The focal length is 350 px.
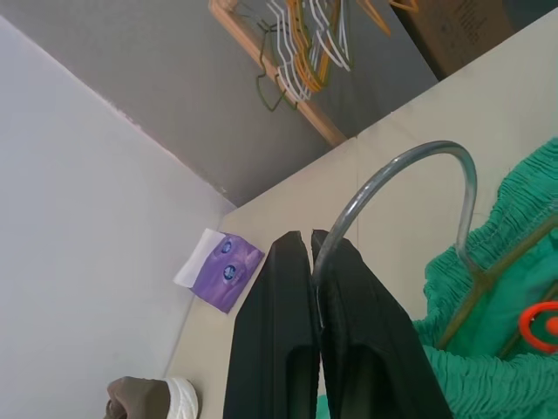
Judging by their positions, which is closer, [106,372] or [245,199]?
[106,372]

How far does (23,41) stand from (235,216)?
0.545 meters

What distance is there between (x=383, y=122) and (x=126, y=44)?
51.4cm

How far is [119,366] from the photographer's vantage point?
21.85 inches

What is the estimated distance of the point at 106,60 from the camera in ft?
2.267

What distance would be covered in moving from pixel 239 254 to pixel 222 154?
1.050 feet

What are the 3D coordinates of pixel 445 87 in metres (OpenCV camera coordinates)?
(0.256, -0.192, 0.526)

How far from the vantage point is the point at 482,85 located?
0.467m

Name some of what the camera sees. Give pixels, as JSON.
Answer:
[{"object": "hanger", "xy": [445, 147]}]

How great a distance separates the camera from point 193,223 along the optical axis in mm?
790

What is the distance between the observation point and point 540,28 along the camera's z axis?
451mm

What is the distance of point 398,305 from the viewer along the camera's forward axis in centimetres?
6.6

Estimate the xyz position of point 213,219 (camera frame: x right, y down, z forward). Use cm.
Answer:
(-16.0, 1.9, 83.8)

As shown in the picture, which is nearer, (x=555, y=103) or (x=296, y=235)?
(x=296, y=235)

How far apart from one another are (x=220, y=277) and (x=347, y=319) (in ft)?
1.708

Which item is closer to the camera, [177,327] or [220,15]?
[220,15]

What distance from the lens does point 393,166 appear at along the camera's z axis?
0.084m

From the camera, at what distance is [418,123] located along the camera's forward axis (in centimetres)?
51.9
